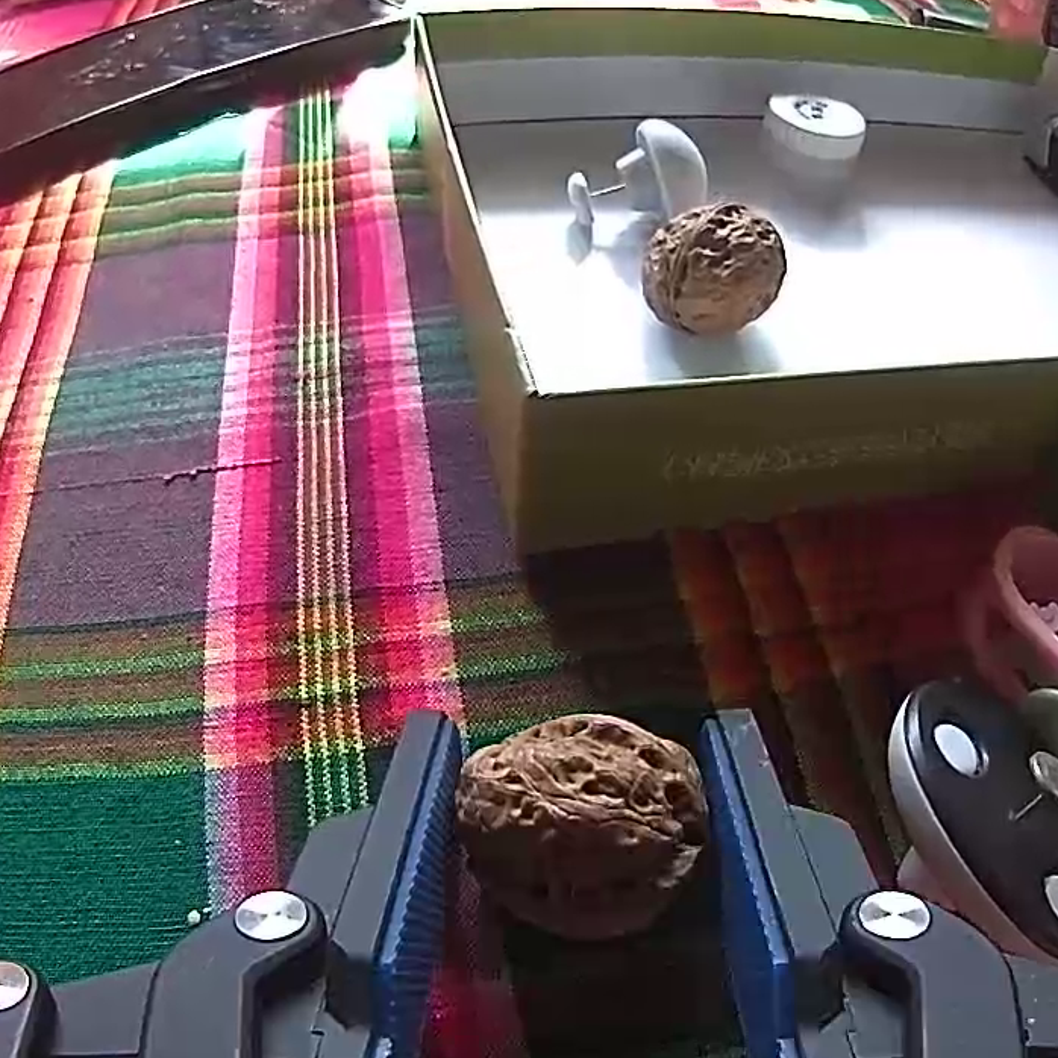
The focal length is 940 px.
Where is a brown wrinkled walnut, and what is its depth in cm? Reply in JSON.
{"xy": [579, 822], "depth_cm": 9.6}
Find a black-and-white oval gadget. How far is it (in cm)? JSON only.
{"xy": [993, 808], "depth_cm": 10.6}
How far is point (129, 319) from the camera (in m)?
0.184
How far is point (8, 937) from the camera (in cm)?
10.3
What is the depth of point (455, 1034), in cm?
10.4
